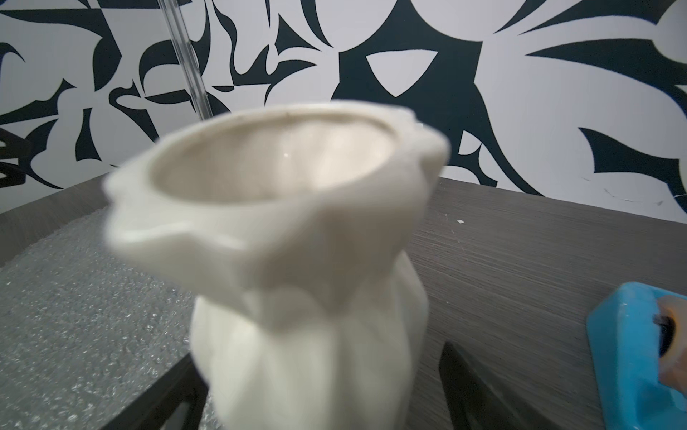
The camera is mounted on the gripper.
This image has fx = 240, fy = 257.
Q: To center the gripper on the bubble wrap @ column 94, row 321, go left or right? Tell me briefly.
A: Easy: left.
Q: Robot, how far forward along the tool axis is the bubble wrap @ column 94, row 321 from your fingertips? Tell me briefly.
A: The bubble wrap @ column 94, row 321 is 10 centimeters ahead.
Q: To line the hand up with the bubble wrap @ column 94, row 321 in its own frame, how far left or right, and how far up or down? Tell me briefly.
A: Move the gripper 24 centimeters left and 10 centimeters down.
